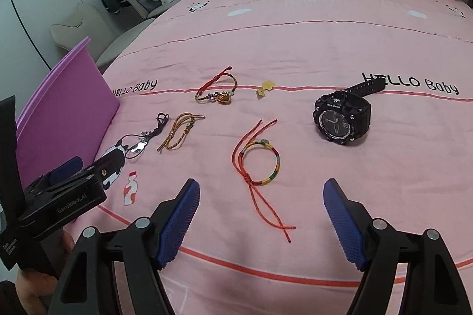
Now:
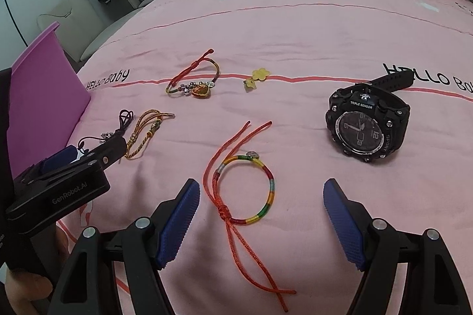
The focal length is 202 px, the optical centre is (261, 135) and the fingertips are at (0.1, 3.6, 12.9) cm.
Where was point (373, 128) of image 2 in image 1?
[343, 121]
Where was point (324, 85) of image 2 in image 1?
[313, 93]
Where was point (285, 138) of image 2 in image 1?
[286, 130]
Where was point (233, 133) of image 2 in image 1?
[250, 128]
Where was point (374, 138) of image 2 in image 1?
[345, 127]
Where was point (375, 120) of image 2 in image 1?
[343, 115]
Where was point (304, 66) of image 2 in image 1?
[300, 78]
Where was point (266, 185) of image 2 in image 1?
[274, 159]
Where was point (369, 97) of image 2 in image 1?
[339, 101]
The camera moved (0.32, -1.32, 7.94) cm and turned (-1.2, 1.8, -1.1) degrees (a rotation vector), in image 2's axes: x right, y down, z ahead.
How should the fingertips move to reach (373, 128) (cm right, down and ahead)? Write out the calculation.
Match in image 1: (343, 121)
Lens distortion: too large to triangulate
Depth by eye ≈ 12.2 cm
Right of the camera ≈ 7.6 cm
Down from the camera ≈ -0.4 cm
From the fingertips = (right, down, depth) − fingertips = (7.6, -0.4, 12.2) − (0.1, 3.6, 12.9) = (7.5, -4.0, -0.7) cm
Is that point where the fingertips would close? no
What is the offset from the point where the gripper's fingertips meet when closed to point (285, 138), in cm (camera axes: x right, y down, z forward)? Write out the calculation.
Match in image 1: (286, 130)
Lens distortion: small
Corrected for the turn = (286, 130) rotated by (1.2, -1.8, 1.1) degrees = (280, 126)
Disparity in y = 126 − 138 = -12 px
Pixels from centre = 126 − 135 = -9 px
Depth = (focal length × move down − pixels from centre × move ahead) ÷ disparity = (202 × (-1.32) − (-9) × 7.94) ÷ (-12) = (-266.64 − (-71.46)) ÷ (-12) = -195.18 ÷ (-12) = 16.3 cm
Right of the camera = (x − centre x) × depth ÷ focal length = (285 − 261) × 16.3 ÷ 202 = 1.9 cm
Down from the camera = (y − centre y) × depth ÷ focal length = (138 − 135) × 16.3 ÷ 202 = 0.2 cm
From the fingertips = (right, down, depth) − fingertips = (1.9, 0.2, 16.3) − (0.1, 3.6, 12.9) = (1.8, -3.4, 3.4) cm
Is that point where the fingertips would close? no
